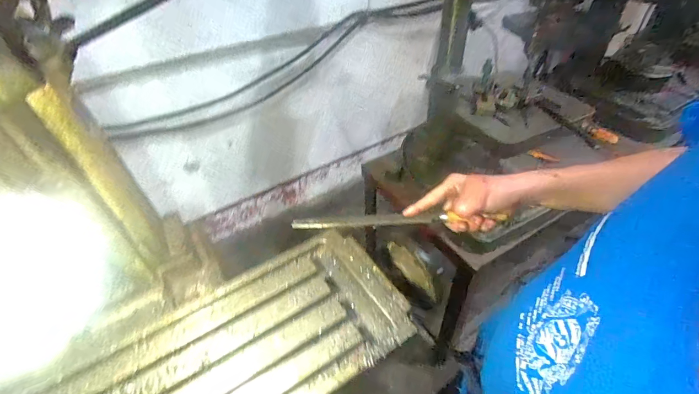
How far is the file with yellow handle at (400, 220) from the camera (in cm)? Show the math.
Opposite edges: (291, 226), (508, 215)
True span ≈ 30.6 cm
Apparent span = √((508 − 291)² + (226 − 215)²) = 217 px
Focal length ≈ 340 px
Depth = focal length × true span ÷ apparent span = 340 × 30.6 ÷ 217 = 47.9 cm
